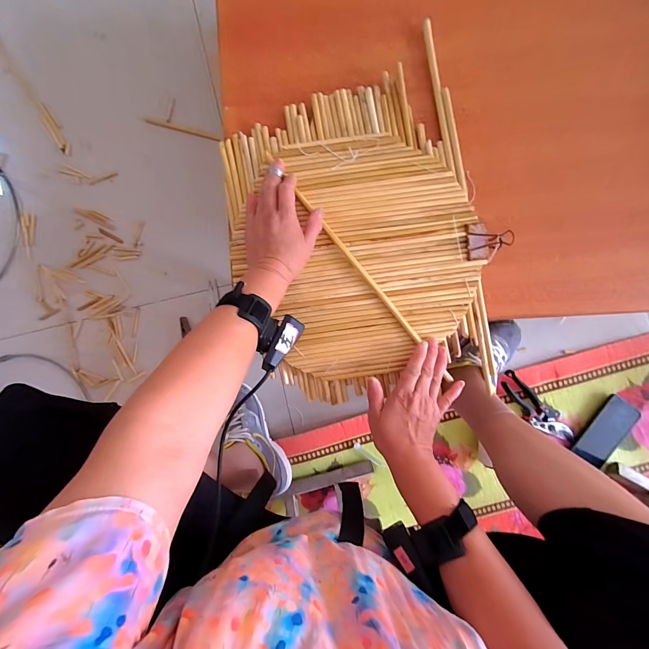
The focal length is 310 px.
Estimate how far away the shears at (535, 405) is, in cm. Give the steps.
Edge pixels: (501, 379), (572, 443)
Actual span across the line of sight ≈ 20.5 cm
Apparent span = √((572 − 501)² + (443 − 379)²) = 96 px
Depth = focal length × actual span / apparent span = 310 × 20.5 / 96 = 66.2 cm
